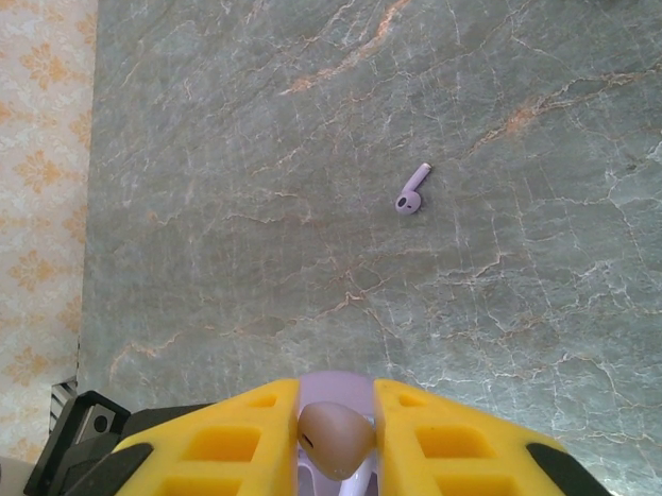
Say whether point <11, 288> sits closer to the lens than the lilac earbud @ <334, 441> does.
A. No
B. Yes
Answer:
A
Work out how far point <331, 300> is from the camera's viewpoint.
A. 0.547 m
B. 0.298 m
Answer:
B
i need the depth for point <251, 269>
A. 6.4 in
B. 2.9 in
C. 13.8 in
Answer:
C
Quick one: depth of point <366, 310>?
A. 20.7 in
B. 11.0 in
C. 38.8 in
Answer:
B
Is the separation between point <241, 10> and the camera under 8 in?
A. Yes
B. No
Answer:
B
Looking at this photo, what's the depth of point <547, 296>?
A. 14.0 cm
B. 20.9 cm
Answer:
B
